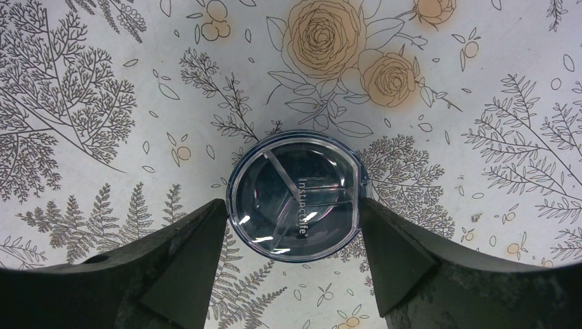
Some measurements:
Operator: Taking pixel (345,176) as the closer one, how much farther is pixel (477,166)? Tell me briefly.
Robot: By about 2.6 centimetres.
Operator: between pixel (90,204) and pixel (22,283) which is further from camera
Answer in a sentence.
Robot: The more distant is pixel (90,204).
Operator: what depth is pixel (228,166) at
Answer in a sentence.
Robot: That's 16.2 centimetres.
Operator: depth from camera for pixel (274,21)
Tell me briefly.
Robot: Around 13.9 centimetres.
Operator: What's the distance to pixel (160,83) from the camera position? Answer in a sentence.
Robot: It's about 14.5 centimetres away.
